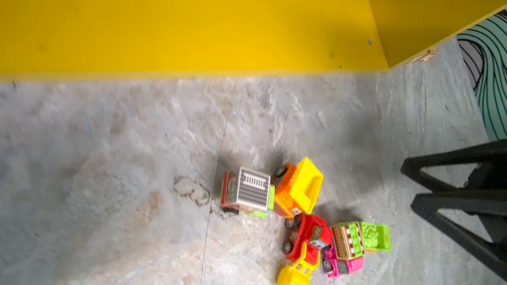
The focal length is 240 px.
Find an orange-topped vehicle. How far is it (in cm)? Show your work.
Pixel: (298, 179)
Endpoints: (298, 163), (299, 214)
Span in the image = sqrt((299 - 298)^2 + (214 - 163)^2) = 51 px
Actual span: about 4.3 cm
Depth = focal length * actual span / span in the image = 240 * 4.3 / 51 = 20.2 cm
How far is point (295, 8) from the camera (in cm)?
27.8
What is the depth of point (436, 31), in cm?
29.0
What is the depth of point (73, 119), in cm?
17.2
